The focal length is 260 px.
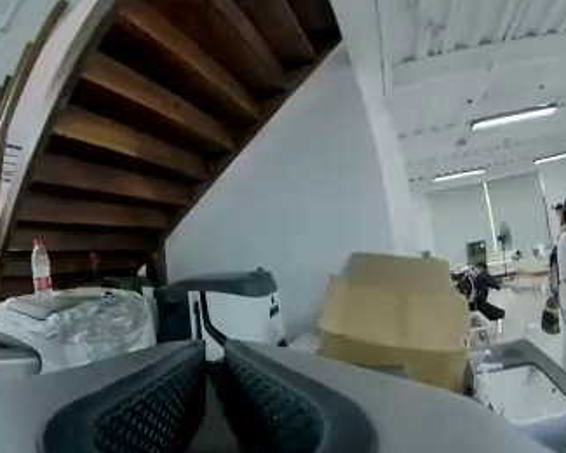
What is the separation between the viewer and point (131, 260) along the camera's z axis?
1.962 m

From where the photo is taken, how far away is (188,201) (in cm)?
187.2

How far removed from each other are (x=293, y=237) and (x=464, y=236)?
545.5 cm

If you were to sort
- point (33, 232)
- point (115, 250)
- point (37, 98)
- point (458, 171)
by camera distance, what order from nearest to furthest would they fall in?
point (37, 98)
point (33, 232)
point (115, 250)
point (458, 171)

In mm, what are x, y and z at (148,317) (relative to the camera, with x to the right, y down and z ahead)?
(-526, 382, 945)

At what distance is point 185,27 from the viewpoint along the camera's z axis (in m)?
0.933

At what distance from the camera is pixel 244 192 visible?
5.990ft

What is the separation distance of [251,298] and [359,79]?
1.564 metres

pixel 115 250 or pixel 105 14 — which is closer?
pixel 105 14

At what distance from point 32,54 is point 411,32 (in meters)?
2.445

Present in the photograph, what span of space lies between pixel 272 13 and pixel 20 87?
1356 mm

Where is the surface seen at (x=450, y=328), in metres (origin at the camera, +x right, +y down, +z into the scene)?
(0.617, 0.368, 0.896)

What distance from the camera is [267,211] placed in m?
1.786

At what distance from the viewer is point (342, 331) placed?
99.0 cm

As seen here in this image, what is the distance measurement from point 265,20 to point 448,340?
5.421 feet

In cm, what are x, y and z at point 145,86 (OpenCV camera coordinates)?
(-61.2, -65.2, 99.7)

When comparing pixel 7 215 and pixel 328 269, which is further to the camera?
pixel 328 269

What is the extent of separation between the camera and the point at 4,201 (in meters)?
0.896

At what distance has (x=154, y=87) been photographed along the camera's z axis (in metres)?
1.050

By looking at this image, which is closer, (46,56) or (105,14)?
(105,14)

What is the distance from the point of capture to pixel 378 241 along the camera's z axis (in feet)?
5.287

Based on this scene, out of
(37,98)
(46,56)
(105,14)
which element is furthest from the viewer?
(37,98)

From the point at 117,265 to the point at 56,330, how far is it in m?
1.388
